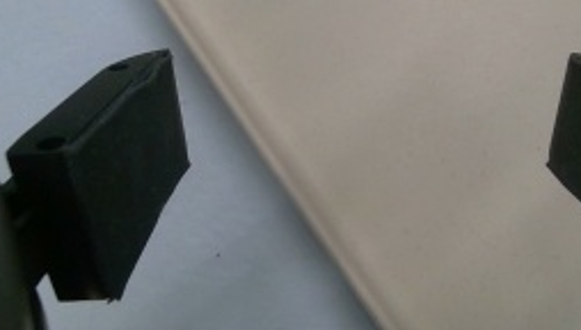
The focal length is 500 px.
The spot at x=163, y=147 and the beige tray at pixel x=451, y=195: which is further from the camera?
the beige tray at pixel x=451, y=195

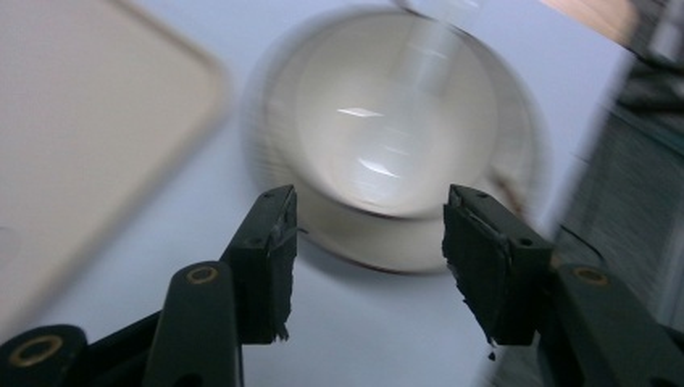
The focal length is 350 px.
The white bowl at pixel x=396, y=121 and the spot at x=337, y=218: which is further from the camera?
the white bowl at pixel x=396, y=121

